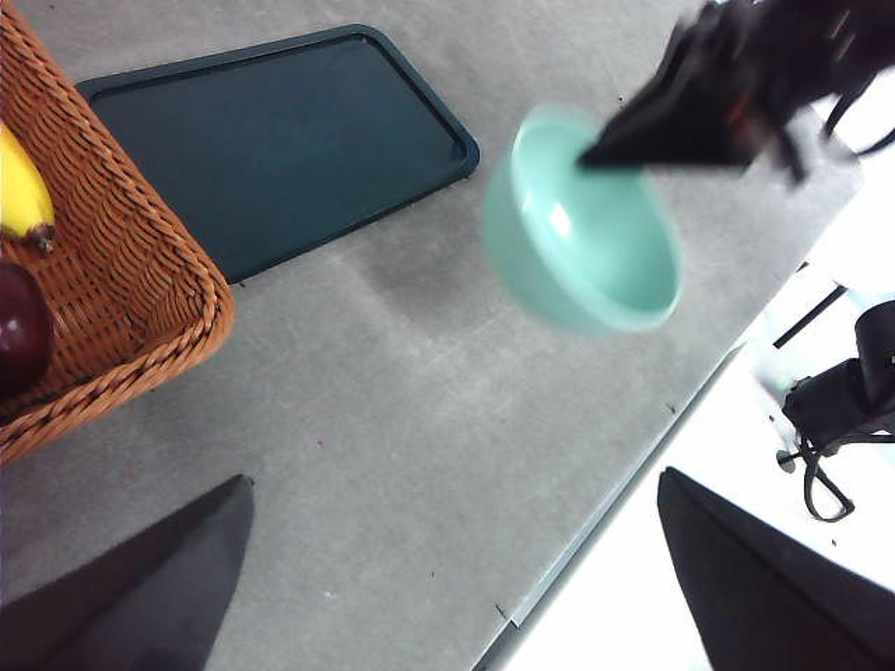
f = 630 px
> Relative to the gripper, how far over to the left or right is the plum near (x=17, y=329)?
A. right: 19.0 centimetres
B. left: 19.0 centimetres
B
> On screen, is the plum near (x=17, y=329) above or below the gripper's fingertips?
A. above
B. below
A
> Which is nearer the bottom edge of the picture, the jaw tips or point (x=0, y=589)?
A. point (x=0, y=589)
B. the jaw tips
A
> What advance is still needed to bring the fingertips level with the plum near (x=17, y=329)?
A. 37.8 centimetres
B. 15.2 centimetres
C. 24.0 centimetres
B
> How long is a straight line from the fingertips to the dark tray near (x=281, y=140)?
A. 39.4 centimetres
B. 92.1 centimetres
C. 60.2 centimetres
A
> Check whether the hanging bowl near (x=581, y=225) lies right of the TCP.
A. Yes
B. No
A
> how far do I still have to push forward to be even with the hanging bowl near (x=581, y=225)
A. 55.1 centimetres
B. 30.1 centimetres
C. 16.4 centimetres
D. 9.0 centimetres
B
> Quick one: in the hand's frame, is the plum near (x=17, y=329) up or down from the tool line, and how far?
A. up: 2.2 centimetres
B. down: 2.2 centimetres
B
